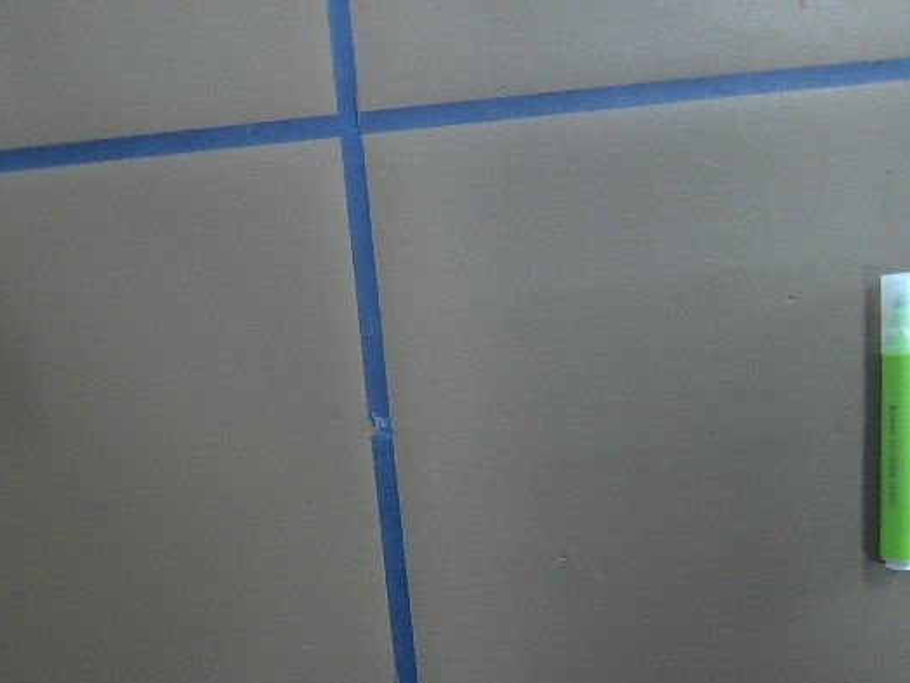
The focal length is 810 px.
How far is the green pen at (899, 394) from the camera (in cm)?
36.9
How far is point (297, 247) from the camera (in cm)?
36.4
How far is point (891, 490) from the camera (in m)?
0.368
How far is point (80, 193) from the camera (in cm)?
36.2
